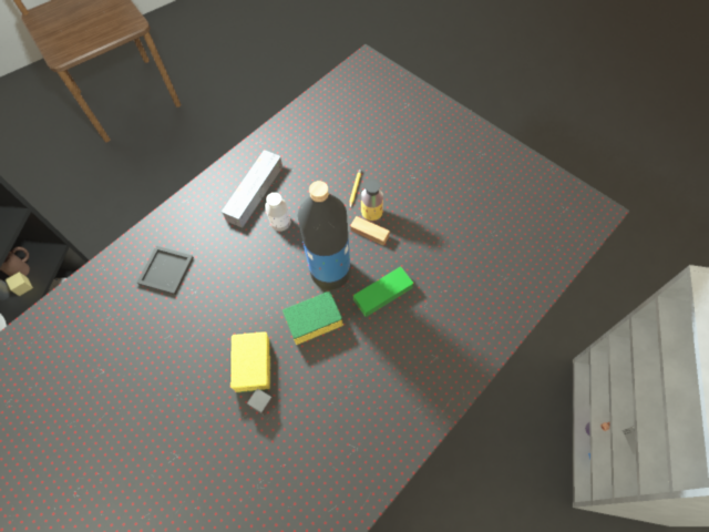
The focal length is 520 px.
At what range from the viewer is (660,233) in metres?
2.220

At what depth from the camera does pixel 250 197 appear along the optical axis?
1178 millimetres

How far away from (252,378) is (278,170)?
0.512m

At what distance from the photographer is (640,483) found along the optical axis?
52.78 inches

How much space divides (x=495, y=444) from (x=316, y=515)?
3.641ft

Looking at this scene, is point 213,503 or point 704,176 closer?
point 213,503

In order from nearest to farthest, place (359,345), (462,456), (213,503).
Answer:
(213,503), (359,345), (462,456)

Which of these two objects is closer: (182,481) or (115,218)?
(182,481)

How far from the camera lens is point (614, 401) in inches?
62.53

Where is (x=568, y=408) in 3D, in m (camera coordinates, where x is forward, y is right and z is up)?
(1.904, 0.784, -0.520)

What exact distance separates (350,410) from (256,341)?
8.94 inches

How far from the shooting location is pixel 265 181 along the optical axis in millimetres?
1205

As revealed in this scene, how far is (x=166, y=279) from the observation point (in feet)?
3.714

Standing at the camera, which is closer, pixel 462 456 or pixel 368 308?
pixel 368 308

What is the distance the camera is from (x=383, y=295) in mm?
1080

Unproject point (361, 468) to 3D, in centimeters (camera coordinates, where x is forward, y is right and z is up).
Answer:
(95.5, 1.3, -37.1)

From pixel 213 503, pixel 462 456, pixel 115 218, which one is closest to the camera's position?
pixel 213 503

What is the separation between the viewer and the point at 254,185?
119.2 cm

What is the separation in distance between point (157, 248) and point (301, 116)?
1.608ft

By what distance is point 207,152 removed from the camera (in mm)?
2469

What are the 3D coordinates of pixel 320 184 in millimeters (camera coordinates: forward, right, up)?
(861, -56, 135)

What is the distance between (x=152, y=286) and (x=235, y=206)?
0.814 feet

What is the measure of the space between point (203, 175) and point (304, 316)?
46.5cm
